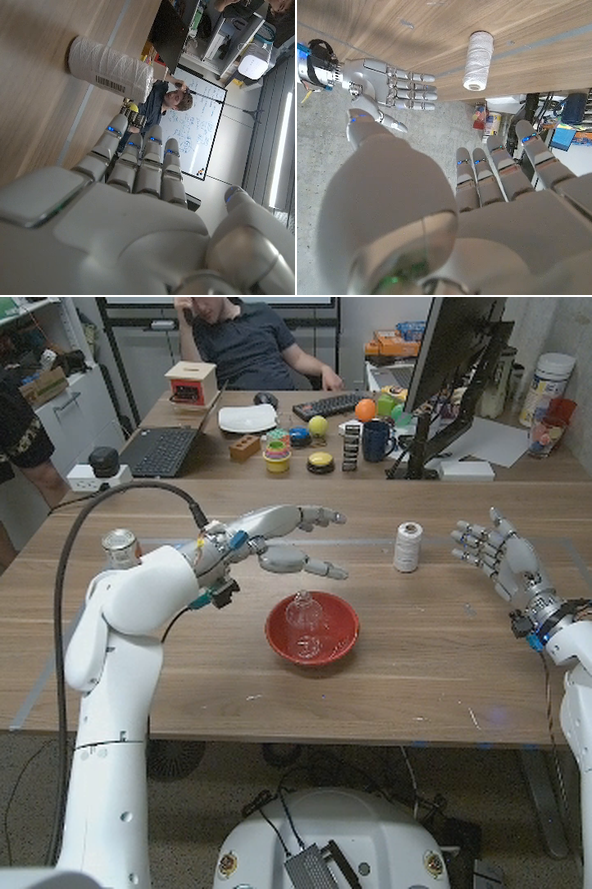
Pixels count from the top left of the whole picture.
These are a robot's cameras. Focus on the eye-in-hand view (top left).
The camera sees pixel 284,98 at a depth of 2.0 m.
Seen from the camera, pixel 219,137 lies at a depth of 2.3 m.
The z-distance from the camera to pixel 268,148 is 2.0 m.
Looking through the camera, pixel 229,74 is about 2.3 m away.
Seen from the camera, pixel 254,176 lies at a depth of 2.1 m.
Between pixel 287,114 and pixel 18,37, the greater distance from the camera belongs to pixel 287,114.
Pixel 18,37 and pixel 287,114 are 2.2 m apart.
